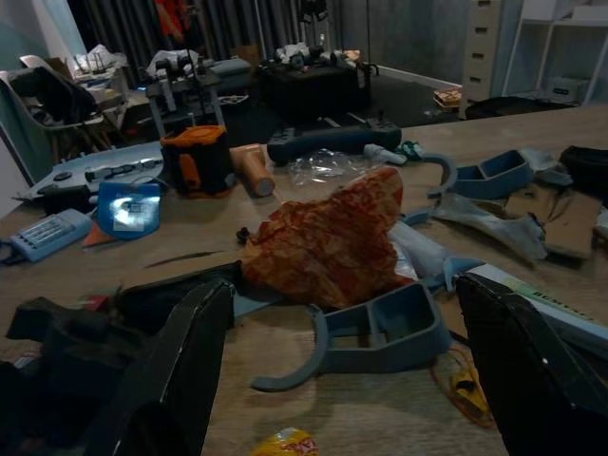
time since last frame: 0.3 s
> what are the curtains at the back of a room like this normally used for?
they're used to block light and give privacy.
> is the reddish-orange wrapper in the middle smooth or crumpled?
crumpled
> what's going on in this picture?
a dimly lit room with a cluttered wooden table covered in wrappers, grey plastic parts and other odds and ends, with dark gripper fingers in the foreground and more equipment in the background.
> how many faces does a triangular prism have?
five
> Taking point (462, 217) as the reference, how far behind it is point (72, 178) in depth? Answer in m. A rough figure will do. Number only.
0.24
> What's the distance from my viewpoint to point (283, 389)? Answer in m. A rough figure will do. Number only.
0.24
> distance from camera to the red wrapper at (328, 246)? Answer in m. A rough figure will do. Number only.
0.32
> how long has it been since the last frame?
0.3 seconds
